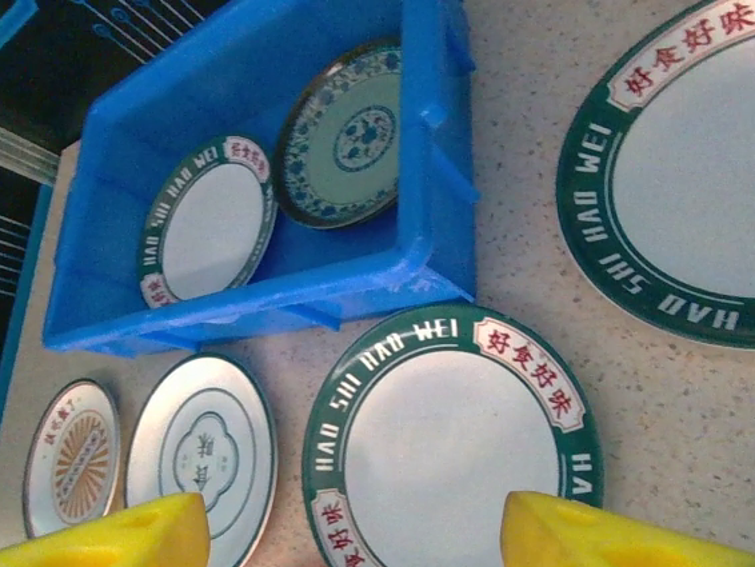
[INFO] Image vertical correction to aim the jaws at the teal plate seen at (344, 134): up
[INFO] remaining fingertip advance to the teal plate seen at (344, 134) (millimeters): 347
[INFO] the green-rimmed plate seen at (204, 220) L/R of the gripper: left
[INFO] forward gap from fingertips along the tool axis to the green-rimmed plate seen at (204, 220) (millimeters): 404
